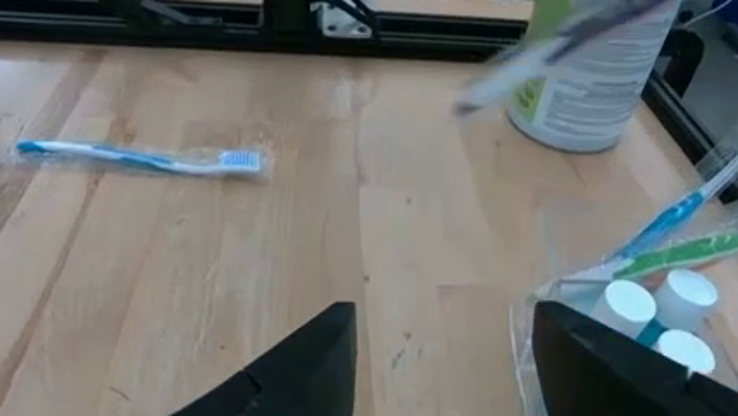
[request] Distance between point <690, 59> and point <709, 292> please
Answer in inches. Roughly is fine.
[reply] 18 in.
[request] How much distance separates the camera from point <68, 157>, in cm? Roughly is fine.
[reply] 43 cm.
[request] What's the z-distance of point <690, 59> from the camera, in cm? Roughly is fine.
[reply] 60 cm.
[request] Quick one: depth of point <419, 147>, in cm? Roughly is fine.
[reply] 47 cm.
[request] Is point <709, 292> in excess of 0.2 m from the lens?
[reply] Yes.
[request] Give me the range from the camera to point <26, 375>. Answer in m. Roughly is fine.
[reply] 0.29 m.
